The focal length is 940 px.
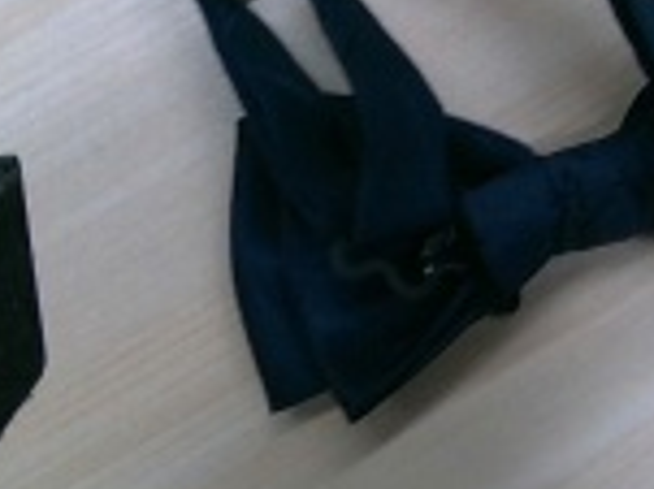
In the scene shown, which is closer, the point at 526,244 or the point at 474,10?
the point at 526,244

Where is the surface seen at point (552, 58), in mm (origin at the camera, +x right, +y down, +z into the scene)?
(40, -33, 162)

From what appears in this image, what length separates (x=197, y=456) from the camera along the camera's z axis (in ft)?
0.530

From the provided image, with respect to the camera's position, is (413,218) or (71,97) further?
(71,97)

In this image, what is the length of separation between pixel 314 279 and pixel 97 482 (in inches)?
2.00

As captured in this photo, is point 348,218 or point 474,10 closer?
point 348,218

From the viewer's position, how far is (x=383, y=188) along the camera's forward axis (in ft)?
0.450

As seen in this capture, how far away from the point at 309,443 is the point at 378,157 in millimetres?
52

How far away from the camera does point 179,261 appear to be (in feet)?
0.540

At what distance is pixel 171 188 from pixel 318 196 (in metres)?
0.034

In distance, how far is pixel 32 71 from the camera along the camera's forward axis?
16.9 cm

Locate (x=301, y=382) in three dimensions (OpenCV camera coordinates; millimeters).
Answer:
(-4, 22, 155)

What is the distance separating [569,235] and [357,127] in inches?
1.51

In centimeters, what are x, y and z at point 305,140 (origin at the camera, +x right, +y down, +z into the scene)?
(-0.3, -1.6, 14.8)

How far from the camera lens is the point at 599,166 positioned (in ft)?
0.470

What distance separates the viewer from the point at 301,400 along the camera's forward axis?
15.6cm

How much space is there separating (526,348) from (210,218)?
0.191 feet

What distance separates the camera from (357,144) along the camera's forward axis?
0.151 metres

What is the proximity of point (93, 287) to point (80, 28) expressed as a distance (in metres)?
0.046

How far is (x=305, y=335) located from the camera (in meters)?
0.153

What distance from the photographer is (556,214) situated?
14.3 cm
